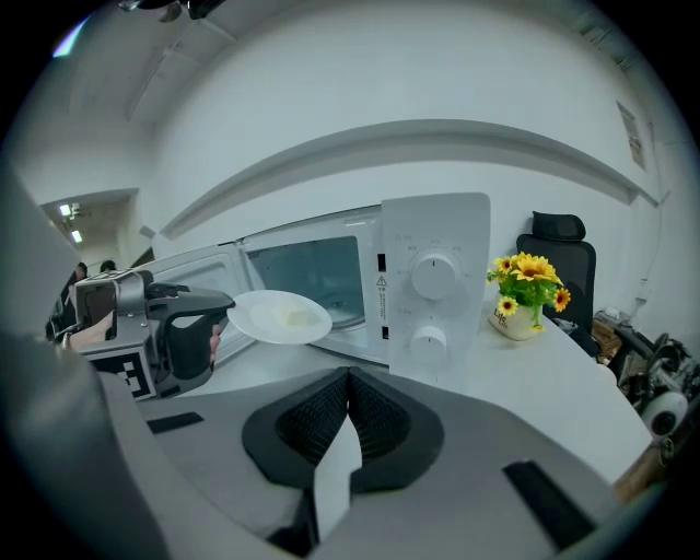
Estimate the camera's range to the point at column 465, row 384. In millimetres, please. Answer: 200 mm
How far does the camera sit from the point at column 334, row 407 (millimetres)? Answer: 86 mm
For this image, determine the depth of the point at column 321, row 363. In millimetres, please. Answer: 296 mm
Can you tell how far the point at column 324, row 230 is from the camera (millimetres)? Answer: 218 mm
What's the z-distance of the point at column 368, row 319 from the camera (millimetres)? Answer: 238 mm
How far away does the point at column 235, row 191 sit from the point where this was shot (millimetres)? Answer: 1042 mm
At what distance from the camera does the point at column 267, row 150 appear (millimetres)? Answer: 746 mm
